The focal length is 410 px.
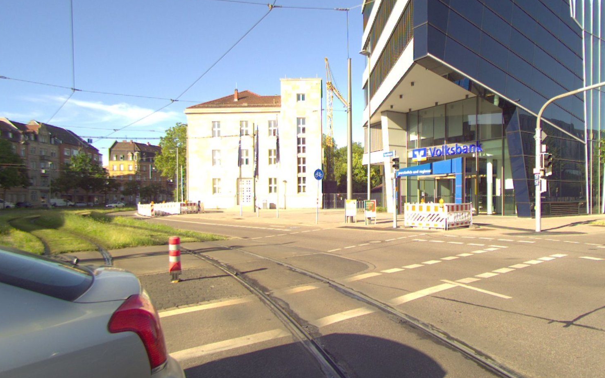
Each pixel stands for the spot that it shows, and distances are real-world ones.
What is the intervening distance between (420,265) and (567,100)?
963 inches

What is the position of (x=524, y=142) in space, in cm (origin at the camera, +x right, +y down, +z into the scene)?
(1299, -262, 2354)

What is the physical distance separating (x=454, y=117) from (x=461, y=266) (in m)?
25.0

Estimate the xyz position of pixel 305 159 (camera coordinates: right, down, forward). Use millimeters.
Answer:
(395, -3440, 49975)

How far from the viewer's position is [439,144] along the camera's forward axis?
3173 cm

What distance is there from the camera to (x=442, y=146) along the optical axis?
102 feet

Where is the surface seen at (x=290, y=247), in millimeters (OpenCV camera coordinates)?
(-352, 1712, 12165)

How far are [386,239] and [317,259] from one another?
14.1ft

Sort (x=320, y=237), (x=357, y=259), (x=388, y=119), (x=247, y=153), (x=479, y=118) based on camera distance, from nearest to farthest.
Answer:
(x=357, y=259)
(x=320, y=237)
(x=479, y=118)
(x=388, y=119)
(x=247, y=153)

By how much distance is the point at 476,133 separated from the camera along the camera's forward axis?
1159 inches

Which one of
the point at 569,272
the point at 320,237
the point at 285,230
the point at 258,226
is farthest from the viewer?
the point at 258,226

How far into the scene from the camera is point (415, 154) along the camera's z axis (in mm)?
33268

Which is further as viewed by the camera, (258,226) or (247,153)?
(247,153)

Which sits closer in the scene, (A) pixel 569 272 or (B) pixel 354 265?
(A) pixel 569 272

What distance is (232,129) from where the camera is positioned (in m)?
51.9

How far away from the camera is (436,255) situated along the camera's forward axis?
382 inches

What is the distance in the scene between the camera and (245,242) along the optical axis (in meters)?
13.7

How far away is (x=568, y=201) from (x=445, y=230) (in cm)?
1631

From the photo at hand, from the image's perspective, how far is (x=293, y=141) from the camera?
50.0m

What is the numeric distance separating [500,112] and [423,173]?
705 cm

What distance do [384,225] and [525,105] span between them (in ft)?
39.7

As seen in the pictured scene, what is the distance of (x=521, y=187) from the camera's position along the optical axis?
952 inches
